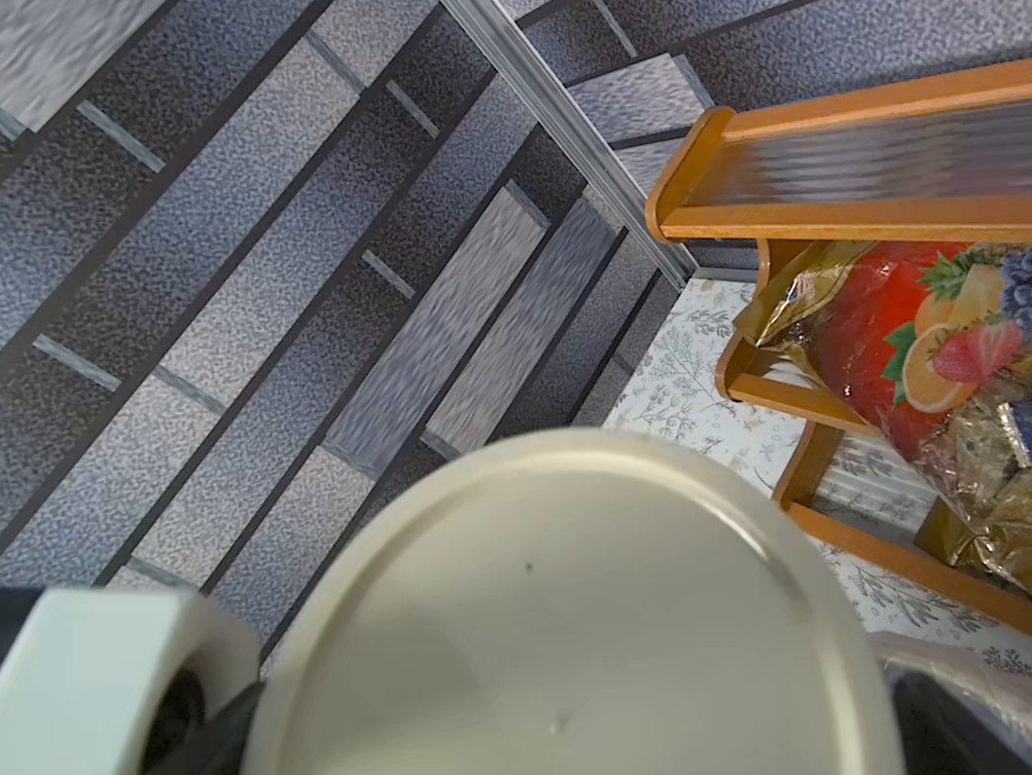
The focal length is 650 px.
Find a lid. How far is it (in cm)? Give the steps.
Position in the image: (575, 716)
Endpoints: (269, 676), (879, 676)
Size in pixels = 879 − 269 = 610 px
True size ≈ 7.9 cm
Distance = focal length × true size ÷ size in pixels = 650 × 7.9 ÷ 610 = 8.4 cm
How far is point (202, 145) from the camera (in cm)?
60.0
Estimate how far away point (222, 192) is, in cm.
61.4
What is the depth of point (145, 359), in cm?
59.6
